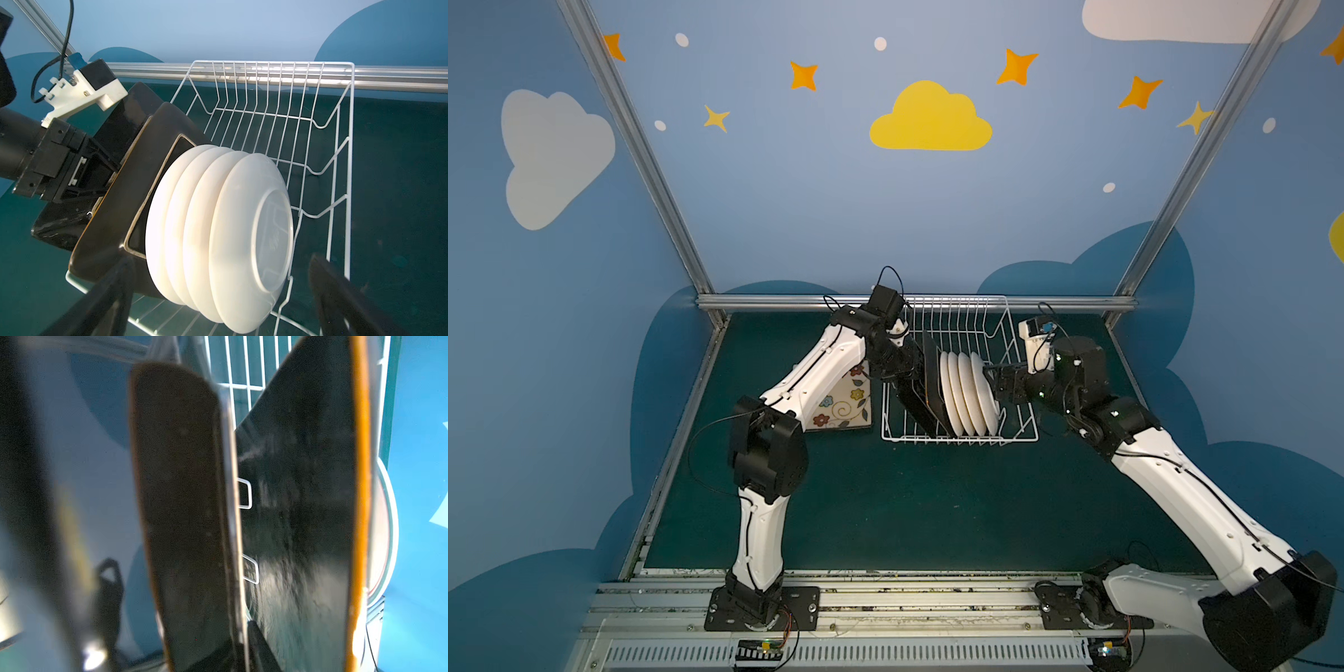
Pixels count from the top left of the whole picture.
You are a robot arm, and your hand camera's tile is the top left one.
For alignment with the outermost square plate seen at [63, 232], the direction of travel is left.
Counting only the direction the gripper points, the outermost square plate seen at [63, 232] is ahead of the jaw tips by 8.5cm.
